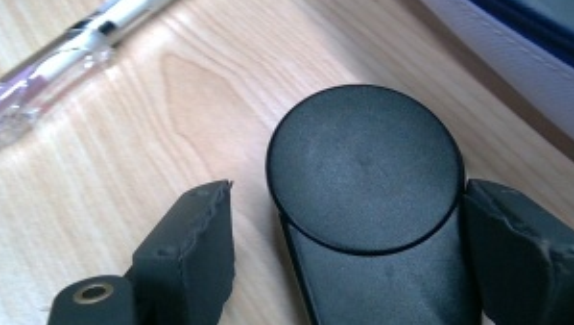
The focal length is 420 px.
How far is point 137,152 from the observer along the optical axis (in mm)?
128

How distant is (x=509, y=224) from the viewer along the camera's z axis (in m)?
0.072

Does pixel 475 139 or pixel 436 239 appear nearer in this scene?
pixel 436 239

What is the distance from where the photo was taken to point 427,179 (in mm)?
90

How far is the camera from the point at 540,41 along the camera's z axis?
0.090 m

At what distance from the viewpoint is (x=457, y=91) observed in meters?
0.133

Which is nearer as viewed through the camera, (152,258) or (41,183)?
(152,258)

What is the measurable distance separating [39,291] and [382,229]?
88mm

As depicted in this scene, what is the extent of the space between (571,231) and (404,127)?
0.041m

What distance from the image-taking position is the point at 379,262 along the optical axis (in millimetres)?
84

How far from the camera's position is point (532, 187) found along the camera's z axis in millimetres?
113

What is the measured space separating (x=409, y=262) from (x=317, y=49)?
0.087 m

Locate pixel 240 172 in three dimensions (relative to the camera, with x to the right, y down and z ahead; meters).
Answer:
(-0.013, 0.003, 0.122)

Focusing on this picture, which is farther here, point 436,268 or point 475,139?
point 475,139

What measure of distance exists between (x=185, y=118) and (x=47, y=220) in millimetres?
48

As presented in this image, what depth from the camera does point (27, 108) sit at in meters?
0.131

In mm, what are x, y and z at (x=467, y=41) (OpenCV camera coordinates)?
(50, -34, 115)

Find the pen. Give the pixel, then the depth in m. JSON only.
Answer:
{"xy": [71, 47], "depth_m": 0.139}
